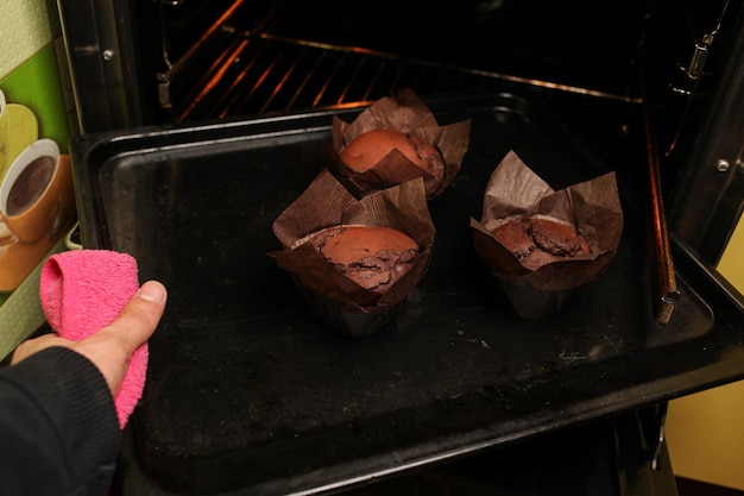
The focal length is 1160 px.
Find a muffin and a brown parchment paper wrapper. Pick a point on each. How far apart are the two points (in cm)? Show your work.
Muffin: at (355, 251), depth ≈ 80.9 cm
Brown parchment paper wrapper: at (555, 205), depth ≈ 89.1 cm
Gap in the image plane ≈ 15.6 cm
Depth gap = 89.1 − 80.9 = 8.2 cm
Total distance = √(gap in the image plane² + depth gap²) = √(15.6² + 8.2²) = 17.6 cm
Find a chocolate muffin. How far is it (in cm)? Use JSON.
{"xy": [367, 253], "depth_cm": 80.6}
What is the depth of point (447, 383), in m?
0.795
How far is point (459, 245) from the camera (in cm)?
91.0
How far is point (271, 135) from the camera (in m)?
1.003
